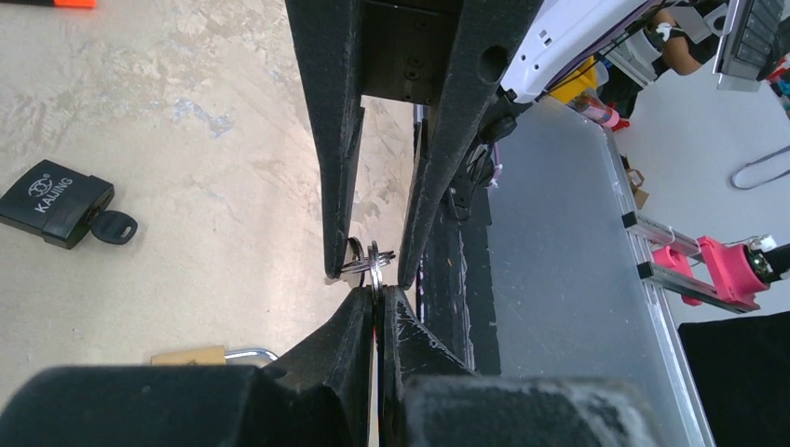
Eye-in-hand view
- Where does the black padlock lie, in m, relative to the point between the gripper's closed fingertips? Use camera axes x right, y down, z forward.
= (-0.241, -0.044, 0.138)
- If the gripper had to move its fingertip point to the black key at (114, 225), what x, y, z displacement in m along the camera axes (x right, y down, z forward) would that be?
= (-0.214, -0.026, 0.158)
